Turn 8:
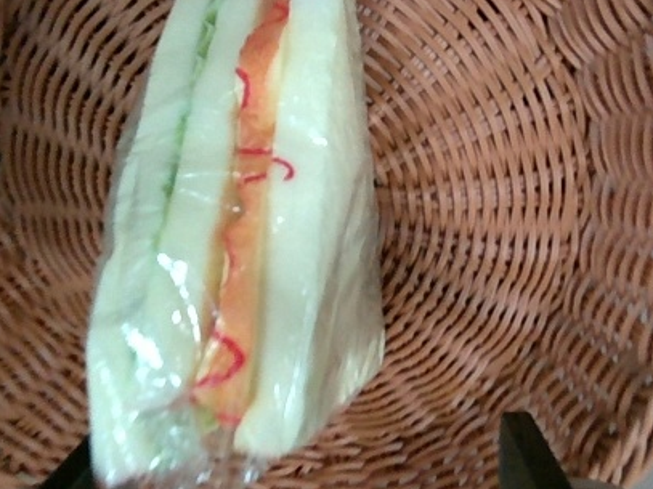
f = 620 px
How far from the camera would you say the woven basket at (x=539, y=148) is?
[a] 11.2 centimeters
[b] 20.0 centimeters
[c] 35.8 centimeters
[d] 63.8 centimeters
b
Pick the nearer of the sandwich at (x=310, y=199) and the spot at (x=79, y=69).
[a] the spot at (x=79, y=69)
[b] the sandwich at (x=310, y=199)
b
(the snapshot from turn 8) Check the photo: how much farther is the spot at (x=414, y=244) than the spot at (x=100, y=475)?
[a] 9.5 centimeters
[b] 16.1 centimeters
a
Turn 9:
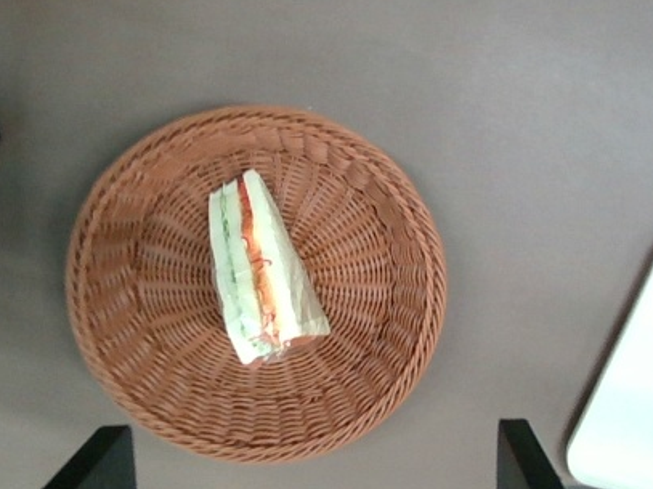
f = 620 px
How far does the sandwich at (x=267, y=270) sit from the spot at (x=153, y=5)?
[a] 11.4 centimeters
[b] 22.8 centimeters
b
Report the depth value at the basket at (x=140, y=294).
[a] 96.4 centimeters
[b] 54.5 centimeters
b
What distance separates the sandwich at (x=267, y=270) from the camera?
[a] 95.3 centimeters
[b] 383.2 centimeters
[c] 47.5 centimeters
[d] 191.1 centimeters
c
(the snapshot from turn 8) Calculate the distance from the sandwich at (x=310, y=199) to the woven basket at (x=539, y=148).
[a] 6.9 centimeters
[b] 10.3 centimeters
b
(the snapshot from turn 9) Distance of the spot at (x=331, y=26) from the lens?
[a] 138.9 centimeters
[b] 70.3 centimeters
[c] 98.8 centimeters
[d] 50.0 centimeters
d
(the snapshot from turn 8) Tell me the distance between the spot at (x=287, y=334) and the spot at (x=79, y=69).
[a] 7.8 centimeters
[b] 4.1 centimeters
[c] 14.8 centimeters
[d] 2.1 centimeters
c
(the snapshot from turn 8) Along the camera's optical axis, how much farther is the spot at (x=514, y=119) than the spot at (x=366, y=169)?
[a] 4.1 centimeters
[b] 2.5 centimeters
a
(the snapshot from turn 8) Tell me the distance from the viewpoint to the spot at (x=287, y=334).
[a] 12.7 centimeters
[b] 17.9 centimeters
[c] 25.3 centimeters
a
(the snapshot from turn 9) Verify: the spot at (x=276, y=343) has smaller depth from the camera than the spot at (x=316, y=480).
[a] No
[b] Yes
b
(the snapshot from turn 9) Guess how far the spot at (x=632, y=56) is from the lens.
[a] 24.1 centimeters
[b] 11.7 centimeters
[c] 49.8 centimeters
c
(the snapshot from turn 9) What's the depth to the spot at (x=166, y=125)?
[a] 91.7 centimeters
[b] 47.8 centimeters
b
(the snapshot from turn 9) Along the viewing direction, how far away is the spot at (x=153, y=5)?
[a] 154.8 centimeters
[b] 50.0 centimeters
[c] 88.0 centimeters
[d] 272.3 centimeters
b
